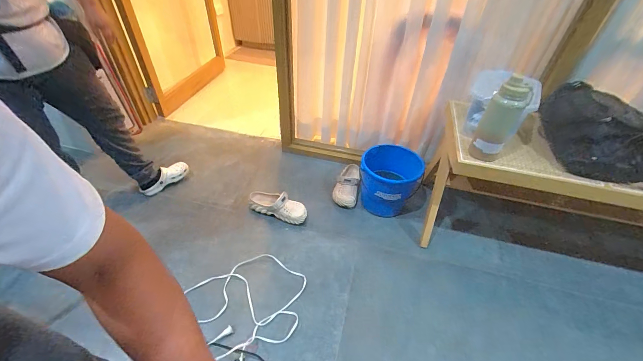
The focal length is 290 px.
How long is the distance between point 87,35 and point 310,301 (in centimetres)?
129.5

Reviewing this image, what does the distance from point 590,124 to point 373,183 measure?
70.8 cm

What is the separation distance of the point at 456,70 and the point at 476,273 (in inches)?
34.72

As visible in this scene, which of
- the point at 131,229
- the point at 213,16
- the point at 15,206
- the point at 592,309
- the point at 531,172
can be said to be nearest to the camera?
the point at 15,206

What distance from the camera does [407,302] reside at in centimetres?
102.2

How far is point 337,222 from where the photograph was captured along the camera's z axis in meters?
1.29

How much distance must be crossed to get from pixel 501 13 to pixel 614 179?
2.604 ft

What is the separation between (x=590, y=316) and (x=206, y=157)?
1.83m

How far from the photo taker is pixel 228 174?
148.0 cm

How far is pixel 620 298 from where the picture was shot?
1.04m

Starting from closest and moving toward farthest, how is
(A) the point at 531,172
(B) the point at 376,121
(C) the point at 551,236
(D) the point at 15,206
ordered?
(D) the point at 15,206, (A) the point at 531,172, (C) the point at 551,236, (B) the point at 376,121

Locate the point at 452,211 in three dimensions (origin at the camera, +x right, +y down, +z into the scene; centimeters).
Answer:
(60.0, 14.4, 130.9)

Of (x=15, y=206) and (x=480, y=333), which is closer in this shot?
(x=15, y=206)

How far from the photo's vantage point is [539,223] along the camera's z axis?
1245 millimetres

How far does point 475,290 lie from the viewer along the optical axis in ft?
3.44

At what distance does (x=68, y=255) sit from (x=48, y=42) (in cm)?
106.7

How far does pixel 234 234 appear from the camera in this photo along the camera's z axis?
1.23 metres

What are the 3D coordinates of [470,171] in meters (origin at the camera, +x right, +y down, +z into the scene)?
(0.482, -0.030, 0.925)

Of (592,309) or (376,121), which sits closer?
(592,309)

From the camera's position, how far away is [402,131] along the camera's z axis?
1683 millimetres

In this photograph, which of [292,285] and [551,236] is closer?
[292,285]

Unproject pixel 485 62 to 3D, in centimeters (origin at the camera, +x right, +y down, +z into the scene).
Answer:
(72.4, -52.1, 125.9)

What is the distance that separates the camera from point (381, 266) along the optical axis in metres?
1.13
